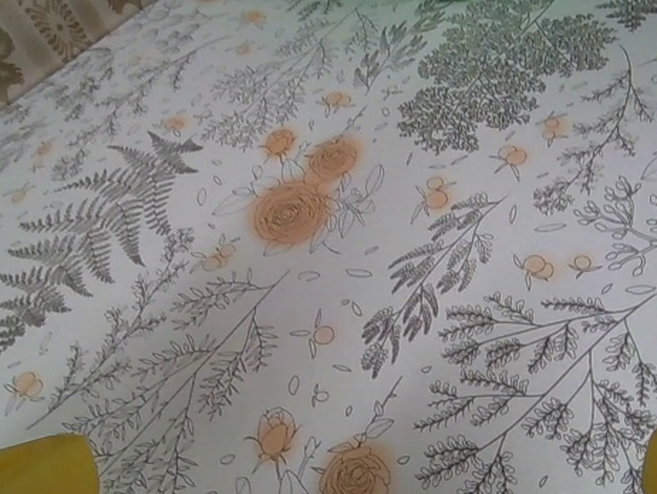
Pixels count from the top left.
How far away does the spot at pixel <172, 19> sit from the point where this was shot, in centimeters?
45.0 cm
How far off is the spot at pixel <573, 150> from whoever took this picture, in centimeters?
27.4 cm
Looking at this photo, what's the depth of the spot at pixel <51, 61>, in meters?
0.477 m
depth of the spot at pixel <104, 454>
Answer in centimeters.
24.1 cm
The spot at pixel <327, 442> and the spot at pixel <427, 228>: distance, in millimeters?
111 mm
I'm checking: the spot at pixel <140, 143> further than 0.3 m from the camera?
Yes
